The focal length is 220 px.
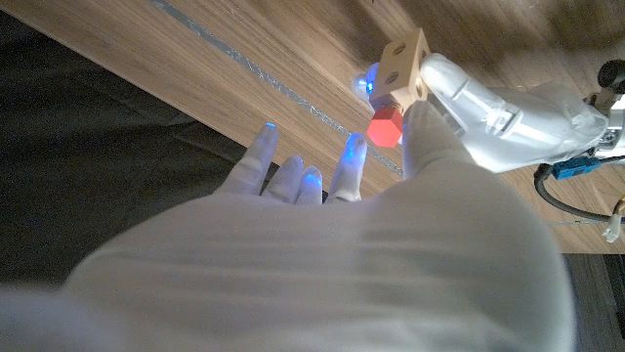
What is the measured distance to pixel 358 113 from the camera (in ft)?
1.265

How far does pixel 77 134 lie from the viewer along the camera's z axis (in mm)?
412

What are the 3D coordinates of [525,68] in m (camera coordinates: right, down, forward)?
(0.250, -0.126, 0.259)

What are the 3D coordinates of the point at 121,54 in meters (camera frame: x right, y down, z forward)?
(-0.365, -0.223, 0.406)

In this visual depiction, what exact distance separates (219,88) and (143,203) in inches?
10.59

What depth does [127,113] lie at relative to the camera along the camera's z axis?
46.4 cm

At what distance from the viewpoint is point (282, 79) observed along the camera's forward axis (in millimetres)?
364

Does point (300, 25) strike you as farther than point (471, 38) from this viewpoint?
Yes

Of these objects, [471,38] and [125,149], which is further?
[125,149]

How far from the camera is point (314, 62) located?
0.322 m

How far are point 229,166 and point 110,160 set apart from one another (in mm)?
225

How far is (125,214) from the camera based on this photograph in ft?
1.404

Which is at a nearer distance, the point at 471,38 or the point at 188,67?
the point at 471,38

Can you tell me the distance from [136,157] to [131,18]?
239 millimetres

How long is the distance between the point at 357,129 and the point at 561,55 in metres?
0.264

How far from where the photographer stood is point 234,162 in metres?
0.563

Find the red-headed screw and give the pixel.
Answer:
(385, 126)

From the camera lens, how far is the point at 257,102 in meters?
0.425
